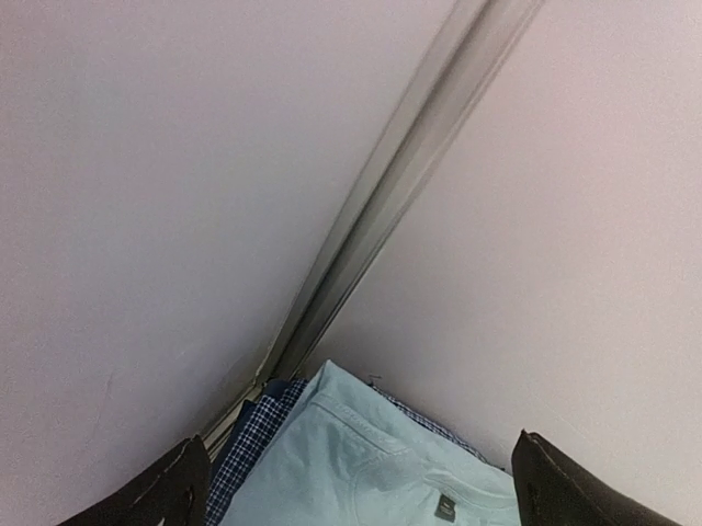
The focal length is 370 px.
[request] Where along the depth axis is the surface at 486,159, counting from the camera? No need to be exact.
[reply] 19 cm.
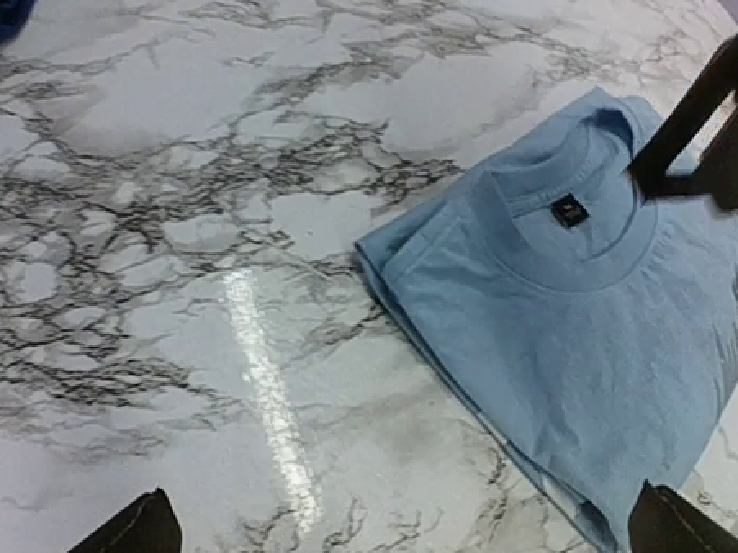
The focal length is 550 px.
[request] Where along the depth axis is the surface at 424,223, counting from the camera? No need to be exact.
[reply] 29 cm.
